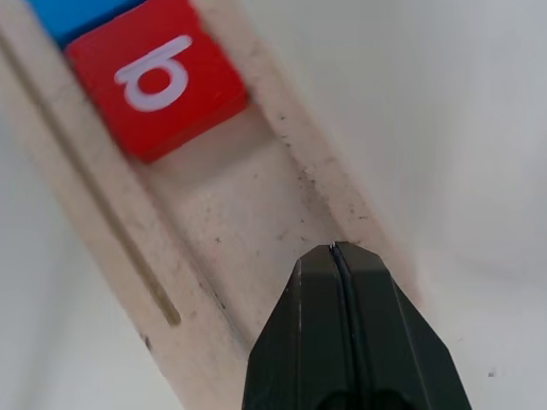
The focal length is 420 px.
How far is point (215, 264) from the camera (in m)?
0.110
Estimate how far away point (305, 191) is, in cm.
11.4
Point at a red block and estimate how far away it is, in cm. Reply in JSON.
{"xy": [161, 84], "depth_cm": 10.5}
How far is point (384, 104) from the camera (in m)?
0.117
